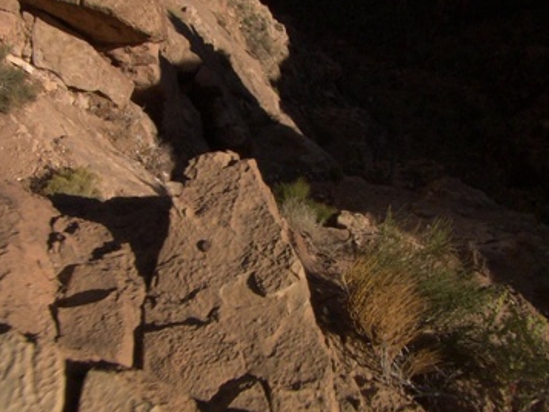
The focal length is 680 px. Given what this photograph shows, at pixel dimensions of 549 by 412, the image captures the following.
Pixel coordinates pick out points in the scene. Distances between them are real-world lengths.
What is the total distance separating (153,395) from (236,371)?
18.9 inches

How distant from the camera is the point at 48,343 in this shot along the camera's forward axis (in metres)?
2.32

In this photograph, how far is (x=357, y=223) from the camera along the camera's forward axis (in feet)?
23.6

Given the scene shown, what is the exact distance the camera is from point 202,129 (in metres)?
9.58

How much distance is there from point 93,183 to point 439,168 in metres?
11.2

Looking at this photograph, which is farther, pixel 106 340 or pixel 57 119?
pixel 57 119

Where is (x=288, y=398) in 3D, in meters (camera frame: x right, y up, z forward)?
(0.05, -0.74, 2.62)

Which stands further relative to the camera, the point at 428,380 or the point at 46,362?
the point at 428,380

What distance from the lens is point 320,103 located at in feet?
53.0

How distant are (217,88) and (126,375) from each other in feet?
27.4

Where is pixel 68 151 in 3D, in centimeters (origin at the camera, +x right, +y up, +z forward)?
(-181, 48, 601)

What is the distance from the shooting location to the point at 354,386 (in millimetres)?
3015

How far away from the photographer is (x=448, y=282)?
3.99 meters

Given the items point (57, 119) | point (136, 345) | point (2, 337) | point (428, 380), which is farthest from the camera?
point (57, 119)

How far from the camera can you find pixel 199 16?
40.3ft

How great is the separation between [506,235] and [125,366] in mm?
7296

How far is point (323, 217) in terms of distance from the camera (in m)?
7.14

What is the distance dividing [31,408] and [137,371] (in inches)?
15.5

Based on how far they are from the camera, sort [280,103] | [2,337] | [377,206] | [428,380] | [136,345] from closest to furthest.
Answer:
1. [2,337]
2. [136,345]
3. [428,380]
4. [377,206]
5. [280,103]

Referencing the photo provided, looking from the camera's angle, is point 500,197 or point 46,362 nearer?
point 46,362

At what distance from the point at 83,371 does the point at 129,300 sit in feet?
1.77

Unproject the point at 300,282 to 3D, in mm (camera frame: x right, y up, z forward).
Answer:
(116, -337, 3007)

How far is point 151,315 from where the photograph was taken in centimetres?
282
